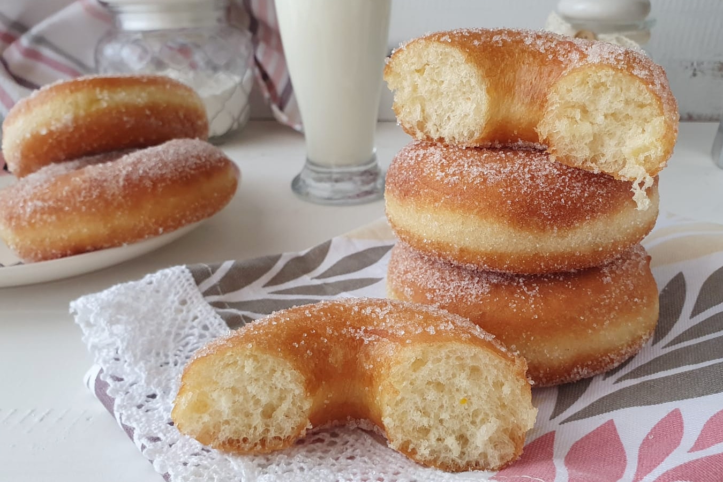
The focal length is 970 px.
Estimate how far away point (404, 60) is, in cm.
30.7
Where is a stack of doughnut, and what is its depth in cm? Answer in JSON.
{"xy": [531, 191], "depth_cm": 29.2}
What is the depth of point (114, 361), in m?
0.307
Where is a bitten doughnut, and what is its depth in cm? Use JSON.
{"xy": [360, 383], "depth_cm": 27.7}
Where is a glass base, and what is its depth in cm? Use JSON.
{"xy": [340, 183], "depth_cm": 49.9}
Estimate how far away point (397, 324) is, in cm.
27.4
